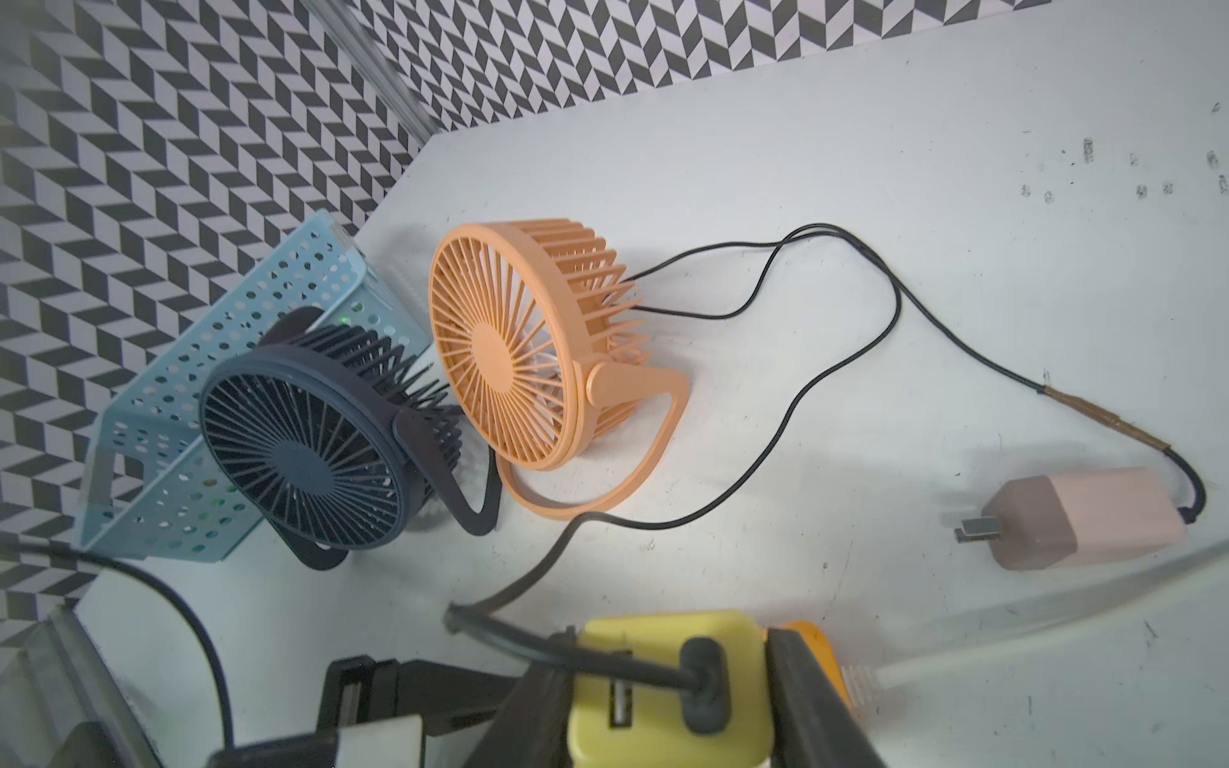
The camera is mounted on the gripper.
### Locate the orange fan and estimate the distance from the camera (metres). Not visible? Then just say "N/A".
x=525, y=352, 0.209 metres

### How long is the tape measure in reality? Not visible? Then just say "N/A".
N/A

